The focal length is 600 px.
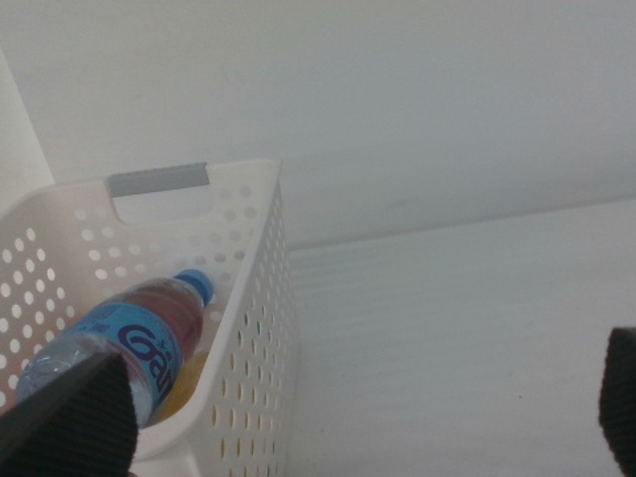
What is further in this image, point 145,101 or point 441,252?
point 145,101

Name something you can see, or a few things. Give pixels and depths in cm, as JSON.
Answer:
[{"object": "blue cap", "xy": [196, 284], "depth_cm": 43.9}, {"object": "dustbin", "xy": [249, 265], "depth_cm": 27.3}, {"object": "grey handle", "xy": [159, 179], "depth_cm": 43.3}]

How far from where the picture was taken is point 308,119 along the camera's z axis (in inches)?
22.79

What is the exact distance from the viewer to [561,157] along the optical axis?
1.909 ft

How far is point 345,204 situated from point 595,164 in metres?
0.252

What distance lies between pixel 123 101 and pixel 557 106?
1.342 feet

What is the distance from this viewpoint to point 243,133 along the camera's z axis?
58.9 cm

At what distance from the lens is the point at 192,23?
1.773ft

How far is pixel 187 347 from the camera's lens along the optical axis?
363 mm

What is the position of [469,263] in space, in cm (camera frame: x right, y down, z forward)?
(12.9, 2.1, 50.4)

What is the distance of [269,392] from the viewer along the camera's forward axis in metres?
0.306

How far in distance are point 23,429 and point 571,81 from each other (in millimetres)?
566

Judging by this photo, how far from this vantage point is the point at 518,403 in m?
0.354

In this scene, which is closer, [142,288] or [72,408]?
[72,408]

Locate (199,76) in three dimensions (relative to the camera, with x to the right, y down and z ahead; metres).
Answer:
(-0.109, -0.150, 0.563)

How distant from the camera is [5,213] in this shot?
40.9cm

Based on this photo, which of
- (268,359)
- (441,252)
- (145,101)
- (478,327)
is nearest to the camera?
(268,359)

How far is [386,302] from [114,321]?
8.71 inches
